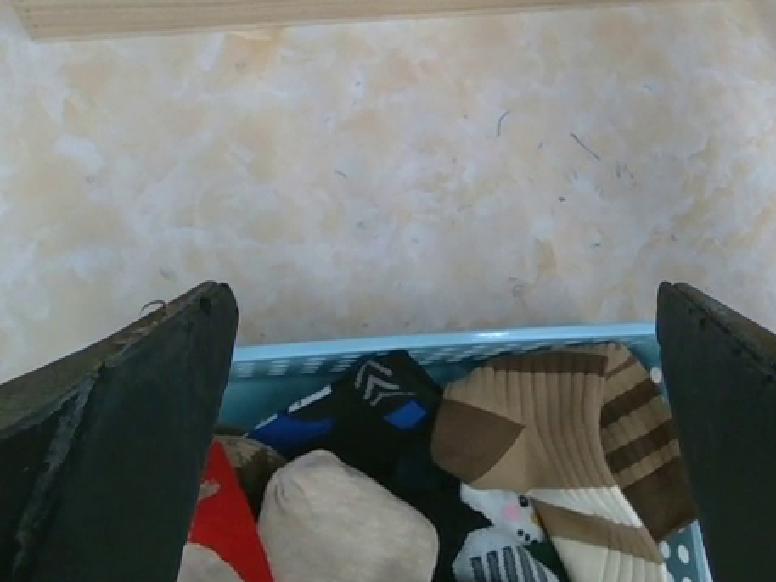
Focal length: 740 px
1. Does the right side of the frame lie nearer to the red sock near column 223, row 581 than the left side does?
No.
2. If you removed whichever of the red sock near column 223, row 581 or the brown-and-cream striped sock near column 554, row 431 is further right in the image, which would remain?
The red sock.
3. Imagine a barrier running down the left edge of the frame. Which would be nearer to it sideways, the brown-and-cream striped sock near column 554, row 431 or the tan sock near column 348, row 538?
The tan sock.
